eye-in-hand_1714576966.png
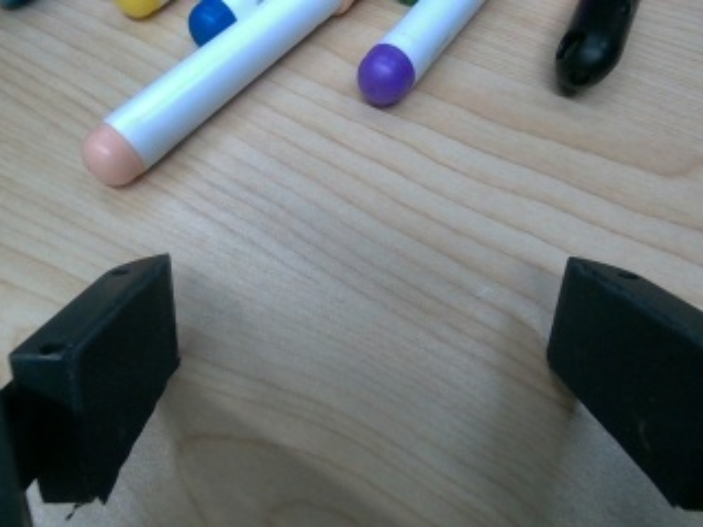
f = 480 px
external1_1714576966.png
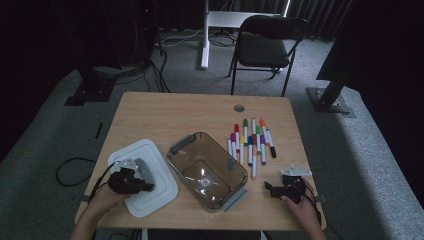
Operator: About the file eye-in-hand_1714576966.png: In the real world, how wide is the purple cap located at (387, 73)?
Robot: 15 millimetres.
